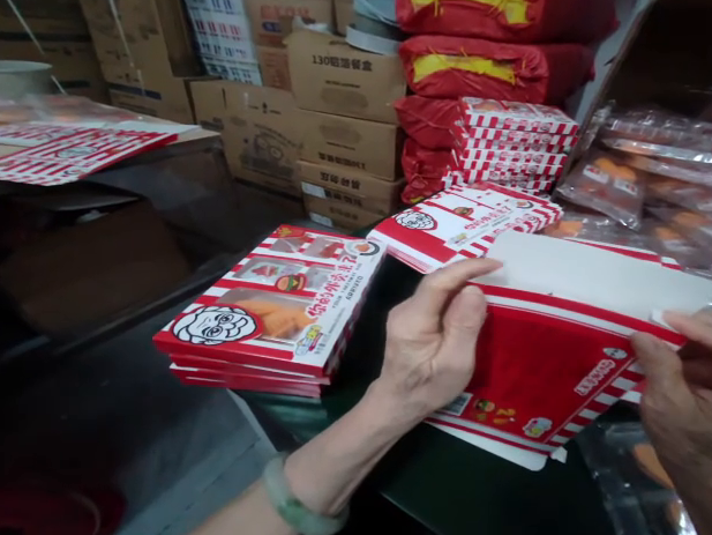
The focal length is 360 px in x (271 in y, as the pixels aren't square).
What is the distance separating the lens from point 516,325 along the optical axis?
0.707 ft

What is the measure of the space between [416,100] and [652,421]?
124.2cm

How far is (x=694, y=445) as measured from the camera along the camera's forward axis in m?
0.163

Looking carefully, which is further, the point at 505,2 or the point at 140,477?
the point at 140,477

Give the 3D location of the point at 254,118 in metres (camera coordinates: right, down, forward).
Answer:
(-0.464, -0.927, 1.738)

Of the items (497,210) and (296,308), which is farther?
(497,210)

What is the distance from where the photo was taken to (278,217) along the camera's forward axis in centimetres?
210.7

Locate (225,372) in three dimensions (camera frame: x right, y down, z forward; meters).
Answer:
(-0.102, 0.113, 0.344)

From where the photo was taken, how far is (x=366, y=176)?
1492 mm

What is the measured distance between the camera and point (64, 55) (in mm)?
2101

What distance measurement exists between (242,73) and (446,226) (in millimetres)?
1986

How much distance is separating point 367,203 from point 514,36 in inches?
37.71

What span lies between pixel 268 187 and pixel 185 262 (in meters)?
0.748

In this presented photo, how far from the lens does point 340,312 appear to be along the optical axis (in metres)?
0.333

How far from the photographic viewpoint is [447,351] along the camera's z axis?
193 mm

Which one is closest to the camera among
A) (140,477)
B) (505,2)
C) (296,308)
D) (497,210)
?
(296,308)

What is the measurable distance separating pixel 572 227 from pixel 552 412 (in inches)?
16.01

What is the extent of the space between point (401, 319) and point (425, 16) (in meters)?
1.169

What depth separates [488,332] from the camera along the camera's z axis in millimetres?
228

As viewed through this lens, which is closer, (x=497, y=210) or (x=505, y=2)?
(x=497, y=210)

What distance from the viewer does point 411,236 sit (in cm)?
46.0

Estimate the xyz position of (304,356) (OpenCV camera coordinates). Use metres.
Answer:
(-0.035, 0.087, 0.297)

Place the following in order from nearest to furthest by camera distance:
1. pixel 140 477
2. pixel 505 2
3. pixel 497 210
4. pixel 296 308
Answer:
pixel 296 308 → pixel 497 210 → pixel 505 2 → pixel 140 477
